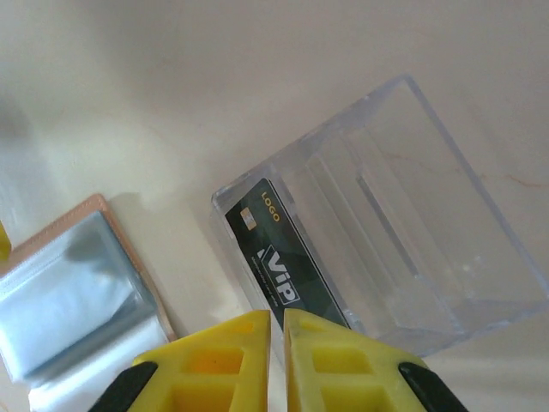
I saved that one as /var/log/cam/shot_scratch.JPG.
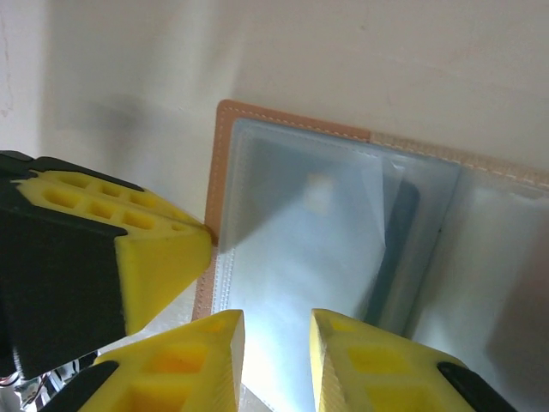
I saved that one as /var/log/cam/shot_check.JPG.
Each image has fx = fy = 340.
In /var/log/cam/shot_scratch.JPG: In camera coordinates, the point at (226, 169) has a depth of 0.21 meters.
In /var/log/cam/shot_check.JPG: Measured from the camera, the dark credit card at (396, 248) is 0.09 meters away.
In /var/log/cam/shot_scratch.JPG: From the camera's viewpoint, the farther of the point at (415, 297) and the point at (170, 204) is the point at (170, 204).
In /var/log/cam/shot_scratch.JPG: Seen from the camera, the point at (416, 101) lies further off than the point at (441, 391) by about 0.14 meters.
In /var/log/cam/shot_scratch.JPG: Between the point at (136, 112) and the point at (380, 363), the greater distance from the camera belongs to the point at (136, 112).
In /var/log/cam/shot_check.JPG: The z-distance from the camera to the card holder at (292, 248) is 0.11 meters.
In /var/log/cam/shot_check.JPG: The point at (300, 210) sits 0.11 meters from the camera.
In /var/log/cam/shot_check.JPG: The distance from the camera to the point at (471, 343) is 0.08 meters.
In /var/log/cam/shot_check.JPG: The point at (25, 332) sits 0.10 meters from the camera.
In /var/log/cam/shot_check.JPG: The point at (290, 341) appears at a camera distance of 0.12 meters.
